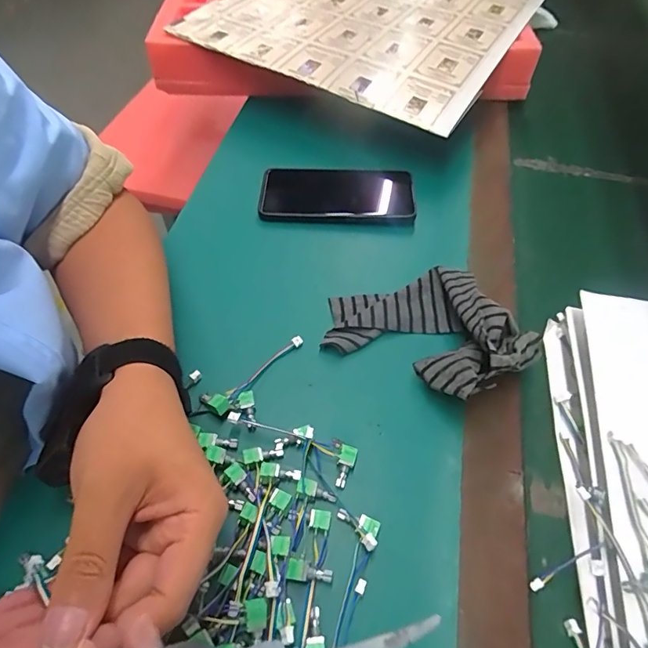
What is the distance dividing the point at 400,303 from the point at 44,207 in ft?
0.96

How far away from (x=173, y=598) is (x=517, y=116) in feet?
2.27

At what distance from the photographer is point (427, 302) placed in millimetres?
402

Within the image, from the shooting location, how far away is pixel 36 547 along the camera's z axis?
281 millimetres

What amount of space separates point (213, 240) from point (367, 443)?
0.28m

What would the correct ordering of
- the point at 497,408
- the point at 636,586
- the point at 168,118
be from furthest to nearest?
the point at 168,118 > the point at 497,408 > the point at 636,586

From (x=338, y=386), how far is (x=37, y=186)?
264 mm

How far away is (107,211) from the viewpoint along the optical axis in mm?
362

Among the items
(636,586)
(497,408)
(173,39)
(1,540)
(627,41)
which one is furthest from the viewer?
(627,41)

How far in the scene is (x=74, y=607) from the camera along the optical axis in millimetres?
173

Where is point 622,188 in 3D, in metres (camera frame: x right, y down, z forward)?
(0.364, -0.165, 0.555)

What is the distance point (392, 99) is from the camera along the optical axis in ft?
1.68

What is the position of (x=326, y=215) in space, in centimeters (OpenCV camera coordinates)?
(0.2, -11.3, 46.6)

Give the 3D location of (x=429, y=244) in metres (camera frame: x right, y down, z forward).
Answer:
(0.107, -0.080, 0.456)

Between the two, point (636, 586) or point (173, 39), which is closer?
point (636, 586)

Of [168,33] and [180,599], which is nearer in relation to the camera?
[180,599]

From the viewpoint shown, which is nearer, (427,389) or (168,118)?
(427,389)

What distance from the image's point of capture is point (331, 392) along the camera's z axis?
0.35 meters

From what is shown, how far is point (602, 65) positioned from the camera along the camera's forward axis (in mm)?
840

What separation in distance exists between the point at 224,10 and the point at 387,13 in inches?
8.66

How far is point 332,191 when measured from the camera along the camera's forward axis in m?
0.50

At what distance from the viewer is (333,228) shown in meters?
0.47

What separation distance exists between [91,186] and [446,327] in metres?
0.31
